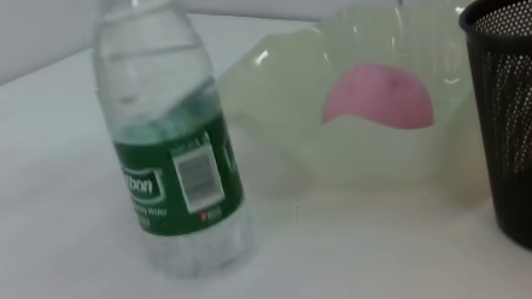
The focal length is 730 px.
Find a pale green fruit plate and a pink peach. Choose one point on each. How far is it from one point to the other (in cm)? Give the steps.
Pale green fruit plate: pixel (279, 84), depth ≈ 51.6 cm
Pink peach: pixel (378, 98), depth ≈ 43.3 cm
Gap in the image plane ≈ 4.9 cm
Depth gap = 51.6 - 43.3 = 8.3 cm
Distance = sqrt(gap in the image plane^2 + depth gap^2) = sqrt(4.9^2 + 8.3^2) = 9.6 cm
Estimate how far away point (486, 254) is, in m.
0.337
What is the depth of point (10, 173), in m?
0.604
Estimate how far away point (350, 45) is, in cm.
53.8
